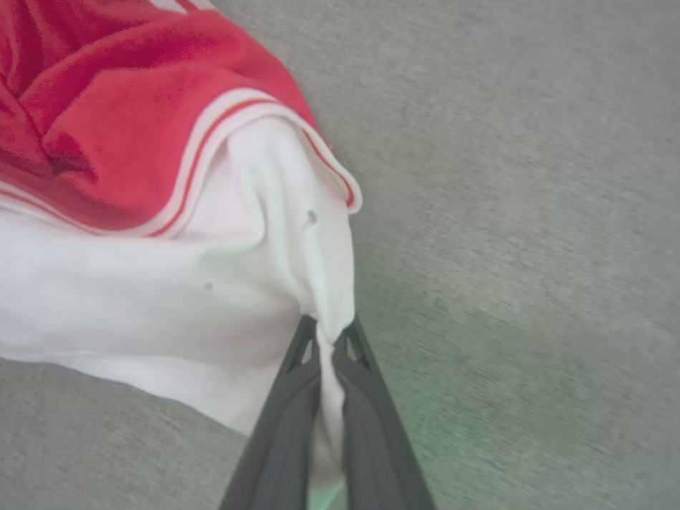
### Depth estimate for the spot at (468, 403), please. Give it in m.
0.135 m

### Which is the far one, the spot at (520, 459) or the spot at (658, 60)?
the spot at (658, 60)

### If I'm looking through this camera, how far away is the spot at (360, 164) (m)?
0.146 m

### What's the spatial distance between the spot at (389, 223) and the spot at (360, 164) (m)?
0.027 m

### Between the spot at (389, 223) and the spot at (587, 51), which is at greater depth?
the spot at (587, 51)

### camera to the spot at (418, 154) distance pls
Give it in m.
0.149 m

